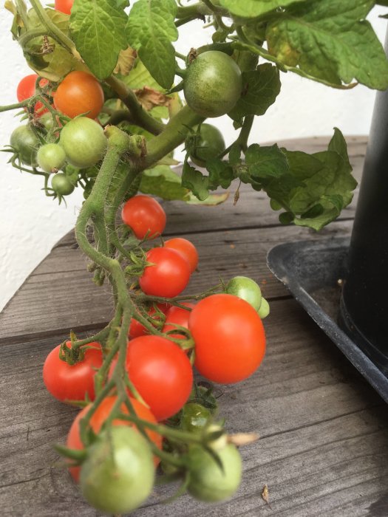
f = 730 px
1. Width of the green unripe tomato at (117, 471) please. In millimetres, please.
22 mm
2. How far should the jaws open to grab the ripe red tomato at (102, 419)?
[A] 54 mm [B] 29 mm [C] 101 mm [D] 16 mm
B
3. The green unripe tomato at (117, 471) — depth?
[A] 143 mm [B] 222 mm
B
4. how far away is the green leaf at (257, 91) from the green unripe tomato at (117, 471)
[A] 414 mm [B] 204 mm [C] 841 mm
B
